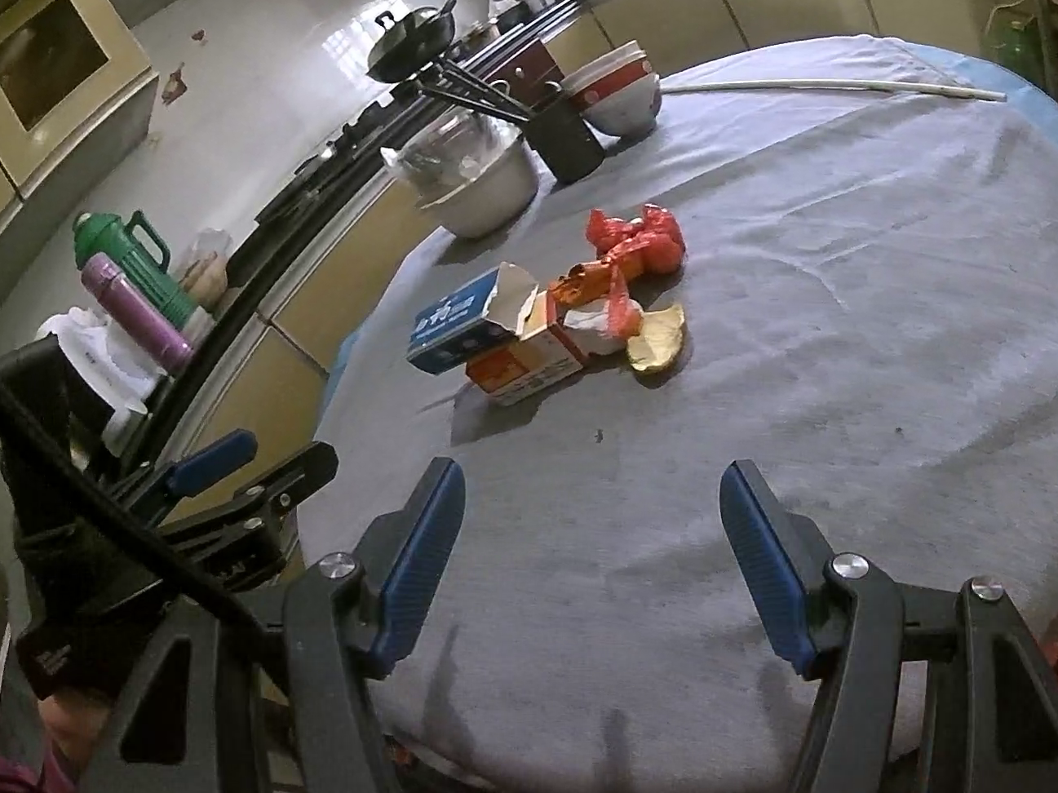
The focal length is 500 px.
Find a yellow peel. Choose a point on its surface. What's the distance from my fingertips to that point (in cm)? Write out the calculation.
Where the fingertips would meet: pixel (589, 473), depth ~ 12.9 cm
Yellow peel: pixel (659, 340), depth ~ 31.3 cm
Forward = object depth - fingertip depth = 31.3 - 12.9 = 18.4 cm
Right of the fingertips ~ 4.5 cm
Down from the fingertips ~ -3.3 cm
Distance = sqrt(forward**2 + right**2 + down**2) = sqrt(18.4**2 + 4.5**2 + (-3.3)**2) = 19.2 cm
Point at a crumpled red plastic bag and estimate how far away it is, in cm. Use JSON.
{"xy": [639, 242], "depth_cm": 36.7}
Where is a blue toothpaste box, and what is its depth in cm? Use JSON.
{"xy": [462, 320], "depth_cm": 32.6}
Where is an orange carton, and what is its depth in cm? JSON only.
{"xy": [527, 369], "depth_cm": 35.8}
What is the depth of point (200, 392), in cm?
55.9
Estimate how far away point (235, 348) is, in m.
0.612
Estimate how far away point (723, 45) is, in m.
1.349
